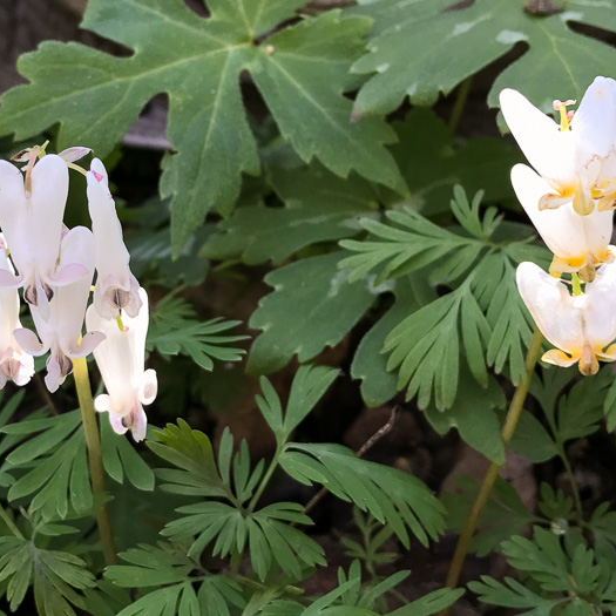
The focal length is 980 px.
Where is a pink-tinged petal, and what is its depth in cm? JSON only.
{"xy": [609, 298], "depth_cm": 13.0}
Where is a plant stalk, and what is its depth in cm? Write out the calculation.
Pixel: (495, 467)
Endpoints: (441, 613), (540, 331)
Apparent size = sqrt((540 - 441)^2 + (613 - 331)^2) = 299 px
Physical size: about 4.8 cm
Depth = focal length * physical size / apparent size = 980 * 4.8 / 299 = 15.7 cm
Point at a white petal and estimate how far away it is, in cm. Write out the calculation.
Pixel: (47, 212)
Endpoints: (41, 278), (52, 154)
Apparent size = sqrt((52 - 41)^2 + (278 - 154)^2) = 124 px
Physical size: about 1.6 cm
Depth = focal length * physical size / apparent size = 980 * 1.6 / 124 = 12.6 cm
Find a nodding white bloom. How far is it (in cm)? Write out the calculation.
Pixel: (65, 313)
Endpoints: (48, 388), (85, 227)
Apparent size = sqrt((85 - 48)^2 + (388 - 227)^2) = 165 px
Physical size: about 2.2 cm
Depth = focal length * physical size / apparent size = 980 * 2.2 / 165 = 13.1 cm
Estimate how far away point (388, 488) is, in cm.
14.7
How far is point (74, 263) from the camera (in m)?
0.13
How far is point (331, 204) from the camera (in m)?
0.21
